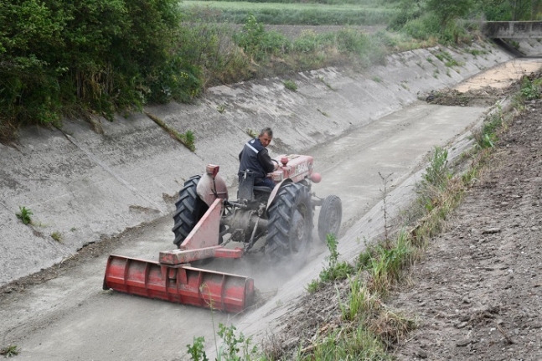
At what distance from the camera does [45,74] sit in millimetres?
12742

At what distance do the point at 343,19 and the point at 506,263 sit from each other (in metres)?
44.9

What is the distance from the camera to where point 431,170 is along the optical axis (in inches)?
472

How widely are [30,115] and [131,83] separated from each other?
3.41 metres

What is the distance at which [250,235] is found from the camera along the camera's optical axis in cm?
993

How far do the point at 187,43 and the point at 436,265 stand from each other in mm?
13208

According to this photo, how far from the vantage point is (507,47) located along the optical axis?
172ft

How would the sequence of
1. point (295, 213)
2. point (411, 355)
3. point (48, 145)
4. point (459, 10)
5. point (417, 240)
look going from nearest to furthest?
point (411, 355)
point (417, 240)
point (295, 213)
point (48, 145)
point (459, 10)

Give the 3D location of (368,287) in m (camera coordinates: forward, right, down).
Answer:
(6.86, 0.97, 1.07)

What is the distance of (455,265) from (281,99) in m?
15.4

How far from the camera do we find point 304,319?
688cm

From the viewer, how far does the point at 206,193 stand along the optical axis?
9.74m

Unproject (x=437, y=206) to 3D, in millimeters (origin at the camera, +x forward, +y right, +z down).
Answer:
(9625, 2334, 364)

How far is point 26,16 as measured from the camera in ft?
37.6

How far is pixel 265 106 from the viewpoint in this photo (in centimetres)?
2105

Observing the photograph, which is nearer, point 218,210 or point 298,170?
point 218,210

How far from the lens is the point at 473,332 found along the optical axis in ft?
18.9

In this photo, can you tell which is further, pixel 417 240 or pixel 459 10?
pixel 459 10

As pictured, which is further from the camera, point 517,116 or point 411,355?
point 517,116

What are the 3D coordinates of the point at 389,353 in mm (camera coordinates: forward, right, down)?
(5707, 987, 1432)

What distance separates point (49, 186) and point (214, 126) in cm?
673

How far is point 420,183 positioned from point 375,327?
6.55m

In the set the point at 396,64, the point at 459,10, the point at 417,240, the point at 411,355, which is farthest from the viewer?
the point at 459,10
